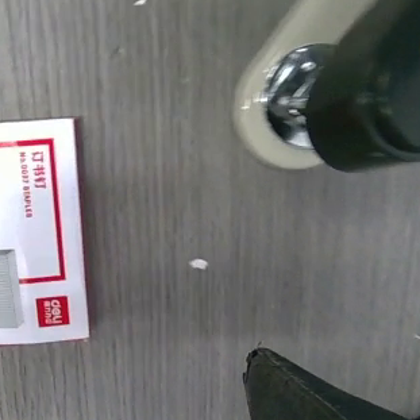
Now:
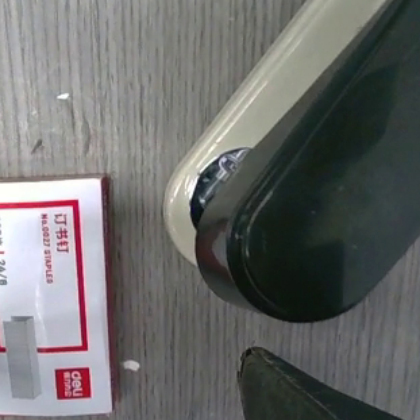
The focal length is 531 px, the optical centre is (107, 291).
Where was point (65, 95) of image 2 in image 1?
[140, 1]
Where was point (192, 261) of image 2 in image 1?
[261, 156]
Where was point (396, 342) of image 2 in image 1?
out of view
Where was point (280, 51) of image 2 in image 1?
out of view
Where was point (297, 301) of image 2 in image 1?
[419, 140]
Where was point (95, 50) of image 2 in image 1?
out of view
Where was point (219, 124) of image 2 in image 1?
[286, 24]
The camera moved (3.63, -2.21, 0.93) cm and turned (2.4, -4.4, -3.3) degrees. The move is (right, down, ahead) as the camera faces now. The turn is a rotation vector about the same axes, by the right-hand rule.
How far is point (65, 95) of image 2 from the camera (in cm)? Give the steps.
Match in image 1: (140, 1)
Lens distortion: small
Corrected for the turn = (140, 1) rotated by (-2.4, 4.4, 3.3) degrees = (196, 30)
Disparity in x = 196 - 65 = 131 px
Pixels from centre = 196 - 107 = 89 px
Depth = (focal length × move right - pixels from centre × move ahead) / disparity = (531 × 3.63 - 89 × 0.93) / 131 = (1927.53 - 82.77) / 131 = 1844.76 / 131 = 14.1 cm
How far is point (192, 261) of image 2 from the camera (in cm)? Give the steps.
Match in image 1: (261, 156)
Lens distortion: small
Corrected for the turn = (261, 156) rotated by (-2.4, 4.4, 3.3) degrees = (312, 187)
Disparity in x = 312 - 192 = 120 px
Pixels from centre = 312 - 107 = 205 px
Depth = (focal length × move right - pixels from centre × move ahead) / disparity = (531 × 3.63 - 205 × 0.93) / 120 = (1927.53 - 190.65) / 120 = 1736.88 / 120 = 14.5 cm
